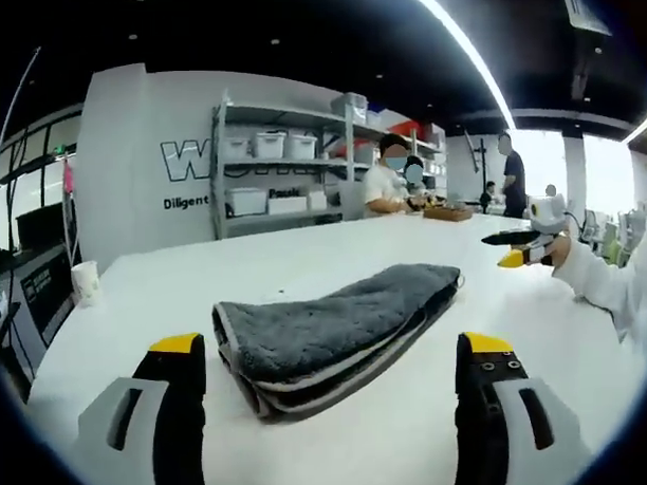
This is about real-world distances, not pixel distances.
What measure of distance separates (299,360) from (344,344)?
4.7 centimetres

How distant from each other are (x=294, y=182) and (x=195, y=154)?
135.8 centimetres

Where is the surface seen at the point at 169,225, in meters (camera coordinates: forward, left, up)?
(2.042, 1.696, 0.177)

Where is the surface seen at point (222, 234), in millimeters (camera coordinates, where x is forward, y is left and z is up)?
(1900, 922, 74)

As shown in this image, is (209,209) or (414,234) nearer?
(414,234)

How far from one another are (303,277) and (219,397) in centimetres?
33.0

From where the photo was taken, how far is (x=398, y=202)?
1608 millimetres

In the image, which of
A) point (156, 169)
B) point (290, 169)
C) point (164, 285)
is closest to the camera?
point (164, 285)

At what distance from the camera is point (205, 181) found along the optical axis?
2.21 m

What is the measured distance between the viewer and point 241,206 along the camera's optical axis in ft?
7.10

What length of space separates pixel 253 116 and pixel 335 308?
2505 mm

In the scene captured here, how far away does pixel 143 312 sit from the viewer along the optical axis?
0.955ft

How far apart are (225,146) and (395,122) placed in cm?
373.2

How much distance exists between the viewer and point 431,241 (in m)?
0.75

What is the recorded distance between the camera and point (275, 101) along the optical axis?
2.51 metres

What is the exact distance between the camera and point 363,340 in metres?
0.20

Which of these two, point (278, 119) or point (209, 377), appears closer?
point (209, 377)

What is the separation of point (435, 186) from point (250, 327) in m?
5.15

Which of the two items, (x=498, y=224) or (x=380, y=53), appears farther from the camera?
(x=380, y=53)

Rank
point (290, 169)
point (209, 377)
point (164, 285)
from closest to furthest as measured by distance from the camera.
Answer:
1. point (209, 377)
2. point (164, 285)
3. point (290, 169)

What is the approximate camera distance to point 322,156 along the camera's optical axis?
273.1 cm

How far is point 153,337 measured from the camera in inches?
9.14

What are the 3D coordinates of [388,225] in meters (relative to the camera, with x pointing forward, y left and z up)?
(1.109, -0.331, 0.086)
